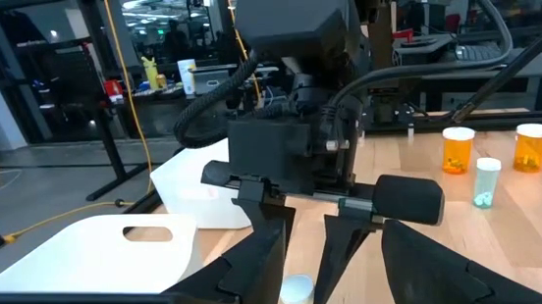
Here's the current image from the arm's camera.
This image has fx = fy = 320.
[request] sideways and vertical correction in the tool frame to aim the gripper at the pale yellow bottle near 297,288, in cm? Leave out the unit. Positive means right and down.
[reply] (-1.8, 10.8)
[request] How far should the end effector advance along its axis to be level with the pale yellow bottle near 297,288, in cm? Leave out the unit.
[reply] 10.5
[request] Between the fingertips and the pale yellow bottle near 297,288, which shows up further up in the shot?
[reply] the fingertips
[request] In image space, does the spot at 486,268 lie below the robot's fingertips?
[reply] yes
